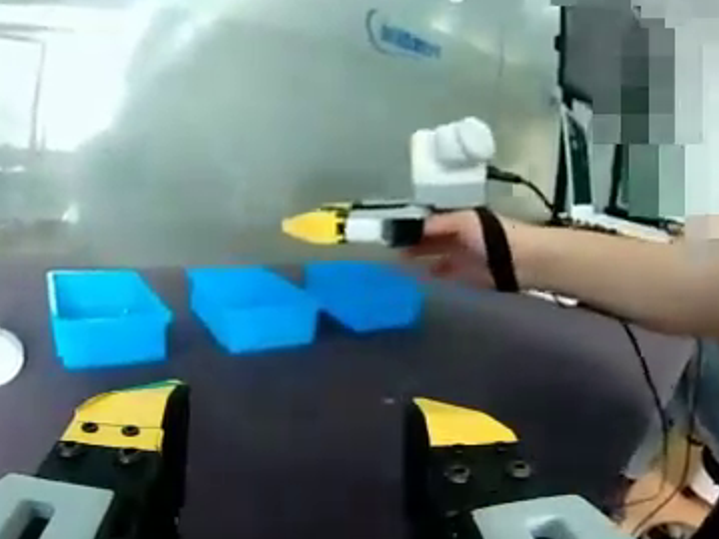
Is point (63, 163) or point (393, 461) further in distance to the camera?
point (63, 163)

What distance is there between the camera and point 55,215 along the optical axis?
1.891 ft

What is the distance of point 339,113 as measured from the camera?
0.835 meters

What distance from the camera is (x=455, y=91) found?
1.007 meters

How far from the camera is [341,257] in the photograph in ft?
3.070

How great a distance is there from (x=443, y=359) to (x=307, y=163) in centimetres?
49.5

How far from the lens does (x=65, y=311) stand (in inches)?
16.78

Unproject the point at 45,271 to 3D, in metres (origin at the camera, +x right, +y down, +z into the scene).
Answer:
(-0.534, 0.019, 0.583)

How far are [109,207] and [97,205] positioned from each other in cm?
2.2

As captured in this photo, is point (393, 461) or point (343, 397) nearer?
point (393, 461)

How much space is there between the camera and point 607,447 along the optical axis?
0.320 metres

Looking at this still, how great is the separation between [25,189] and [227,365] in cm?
47.9

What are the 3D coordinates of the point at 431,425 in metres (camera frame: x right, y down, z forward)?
(0.018, 0.038, 0.098)

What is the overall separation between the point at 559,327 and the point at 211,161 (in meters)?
0.673

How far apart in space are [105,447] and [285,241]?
0.784 metres

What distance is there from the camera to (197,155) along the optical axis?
695 millimetres

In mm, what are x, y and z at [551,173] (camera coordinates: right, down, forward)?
(687, -315, 1360)

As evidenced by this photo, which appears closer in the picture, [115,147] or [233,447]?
[233,447]

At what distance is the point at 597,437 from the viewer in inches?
13.29

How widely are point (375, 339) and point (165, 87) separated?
54.0cm

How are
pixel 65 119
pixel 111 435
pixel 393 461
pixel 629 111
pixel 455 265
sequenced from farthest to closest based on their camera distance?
pixel 629 111 > pixel 65 119 > pixel 455 265 > pixel 393 461 > pixel 111 435

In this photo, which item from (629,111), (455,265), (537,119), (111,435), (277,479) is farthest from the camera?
(537,119)

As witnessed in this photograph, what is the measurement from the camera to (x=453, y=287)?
34.35 inches
